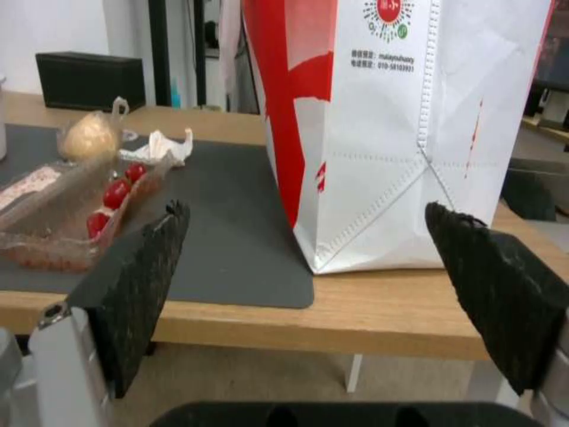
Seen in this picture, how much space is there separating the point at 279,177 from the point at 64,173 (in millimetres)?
274

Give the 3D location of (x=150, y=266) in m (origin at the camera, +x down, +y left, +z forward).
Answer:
(0.012, 0.042, 0.090)

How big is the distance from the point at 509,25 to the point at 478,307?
0.255m

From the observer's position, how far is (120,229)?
1.068ft

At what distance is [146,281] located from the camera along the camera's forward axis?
87 mm

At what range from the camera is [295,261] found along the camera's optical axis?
12.35 inches

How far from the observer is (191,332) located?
0.250 m

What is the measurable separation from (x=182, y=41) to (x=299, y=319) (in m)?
1.245

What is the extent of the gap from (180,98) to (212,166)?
754mm

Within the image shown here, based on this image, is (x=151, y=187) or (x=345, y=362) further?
(x=345, y=362)

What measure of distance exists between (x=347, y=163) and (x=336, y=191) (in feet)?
0.073

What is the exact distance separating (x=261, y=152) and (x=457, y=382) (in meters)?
1.169

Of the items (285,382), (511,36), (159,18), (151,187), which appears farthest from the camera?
(285,382)

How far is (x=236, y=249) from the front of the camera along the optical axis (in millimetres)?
320

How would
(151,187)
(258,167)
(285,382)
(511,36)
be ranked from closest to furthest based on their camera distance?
(511,36) → (151,187) → (258,167) → (285,382)

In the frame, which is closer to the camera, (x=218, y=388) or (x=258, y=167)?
(x=258, y=167)

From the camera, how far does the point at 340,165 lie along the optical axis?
27.1cm

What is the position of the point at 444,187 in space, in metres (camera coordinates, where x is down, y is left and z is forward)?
(-0.020, -0.158, 0.283)

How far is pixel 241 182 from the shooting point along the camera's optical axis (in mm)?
456

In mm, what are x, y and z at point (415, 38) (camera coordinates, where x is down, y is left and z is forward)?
(-113, -113, 247)

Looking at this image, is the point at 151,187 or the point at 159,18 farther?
the point at 159,18

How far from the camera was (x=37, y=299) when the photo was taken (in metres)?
0.245

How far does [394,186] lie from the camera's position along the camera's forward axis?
278mm
